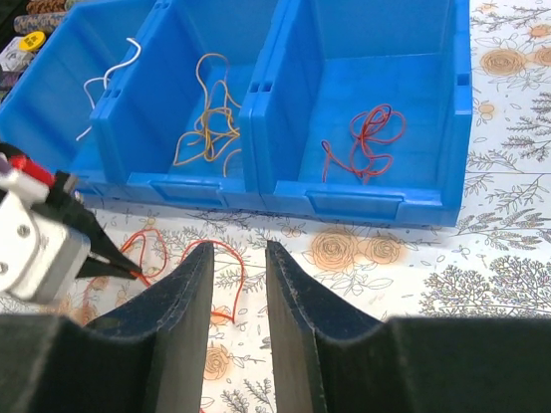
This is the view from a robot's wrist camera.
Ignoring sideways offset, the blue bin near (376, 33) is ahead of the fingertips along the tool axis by 32.8 centimetres.
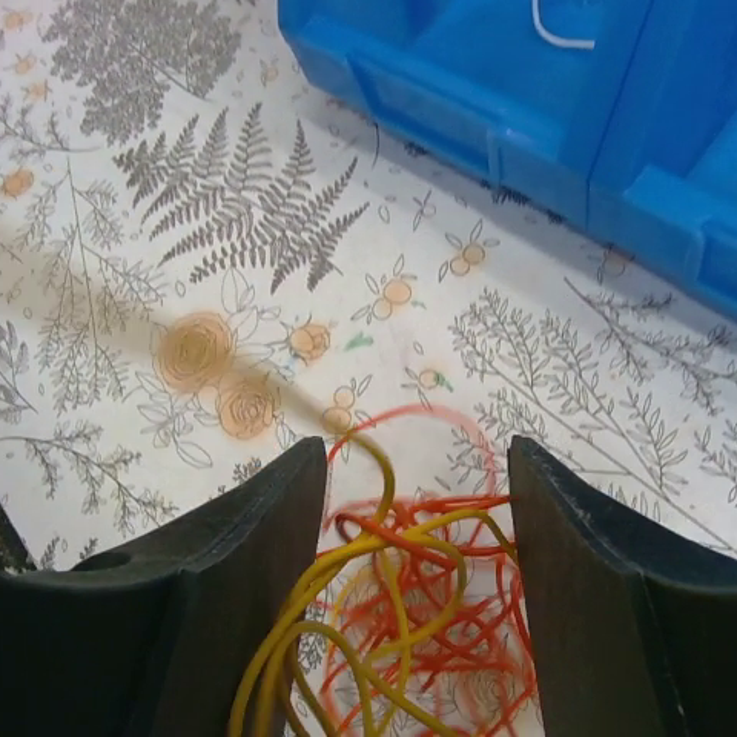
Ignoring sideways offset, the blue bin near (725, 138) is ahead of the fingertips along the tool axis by 15.2 centimetres.
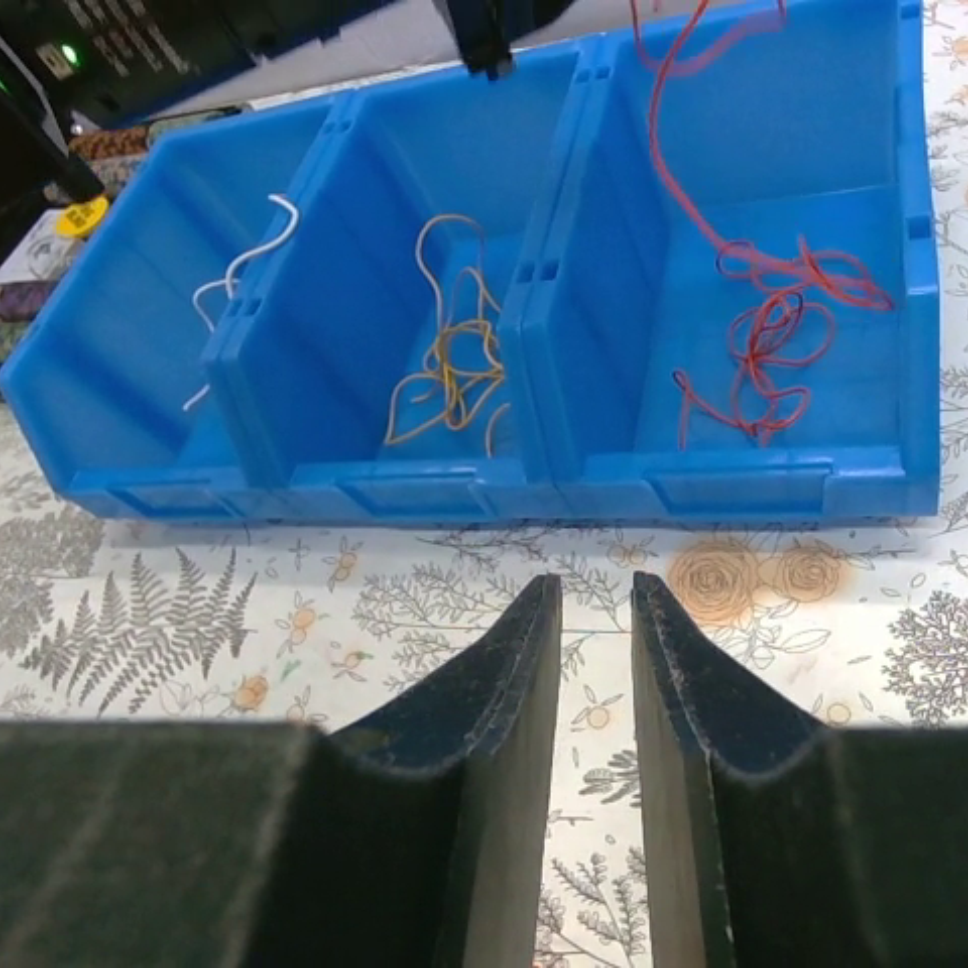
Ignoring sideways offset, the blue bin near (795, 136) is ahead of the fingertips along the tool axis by 33.8 centimetres.
